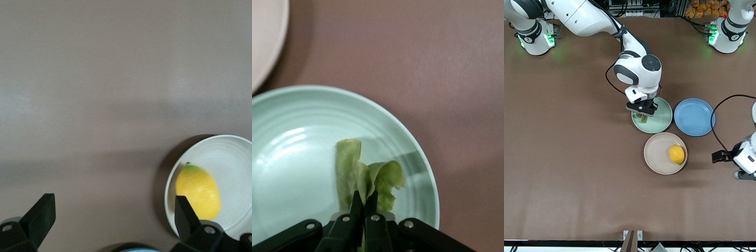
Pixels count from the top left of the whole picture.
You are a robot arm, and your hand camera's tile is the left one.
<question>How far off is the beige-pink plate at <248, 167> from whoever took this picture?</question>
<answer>Estimated at 35.1 centimeters.</answer>
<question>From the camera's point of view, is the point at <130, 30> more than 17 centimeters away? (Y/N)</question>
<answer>Y.</answer>
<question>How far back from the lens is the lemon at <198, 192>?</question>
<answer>It's about 28.4 centimeters away.</answer>
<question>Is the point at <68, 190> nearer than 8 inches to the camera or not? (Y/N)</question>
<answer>N.</answer>
